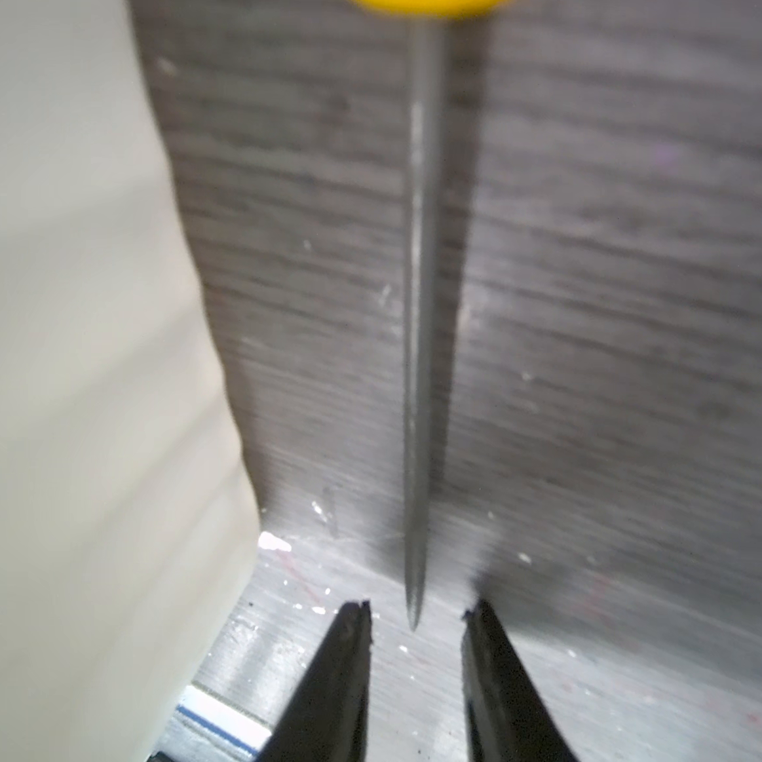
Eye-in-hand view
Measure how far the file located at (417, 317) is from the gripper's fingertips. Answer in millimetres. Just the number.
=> 69
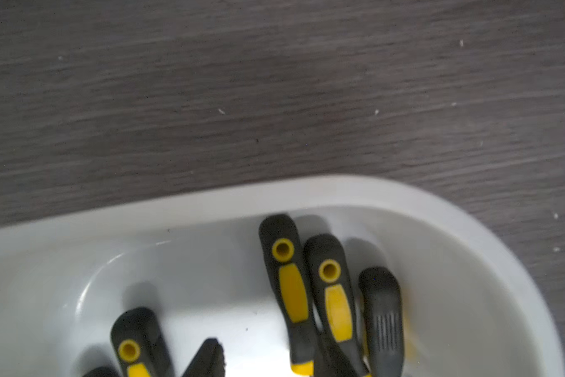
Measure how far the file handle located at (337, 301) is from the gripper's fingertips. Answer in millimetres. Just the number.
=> 32
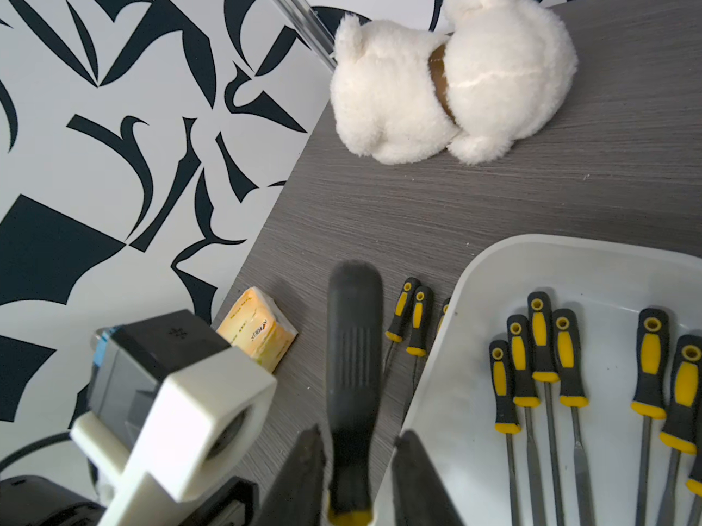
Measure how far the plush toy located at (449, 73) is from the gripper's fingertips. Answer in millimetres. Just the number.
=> 309
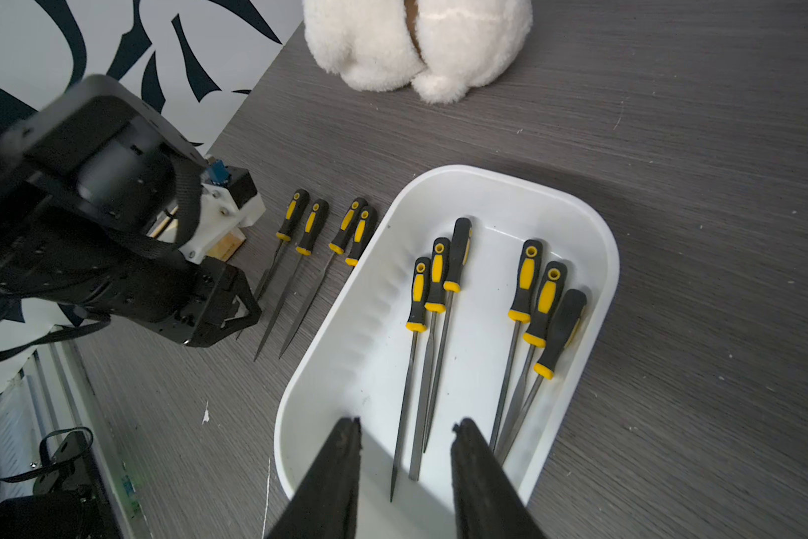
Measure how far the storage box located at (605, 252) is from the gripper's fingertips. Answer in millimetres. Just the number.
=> 158
